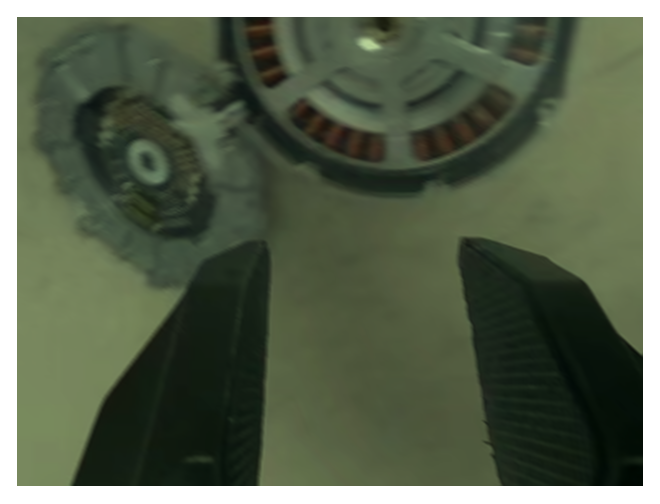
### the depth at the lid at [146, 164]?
202 millimetres.

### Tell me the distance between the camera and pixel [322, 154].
173 millimetres.

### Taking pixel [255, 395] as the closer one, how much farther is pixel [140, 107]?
107 millimetres.

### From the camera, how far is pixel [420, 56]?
151 millimetres.

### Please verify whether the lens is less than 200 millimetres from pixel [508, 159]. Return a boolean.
True

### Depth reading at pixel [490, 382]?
97 millimetres.

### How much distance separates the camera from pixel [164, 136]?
189 millimetres.

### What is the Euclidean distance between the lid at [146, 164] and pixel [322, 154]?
63 millimetres.

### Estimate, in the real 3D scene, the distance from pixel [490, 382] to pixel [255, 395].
36 millimetres.

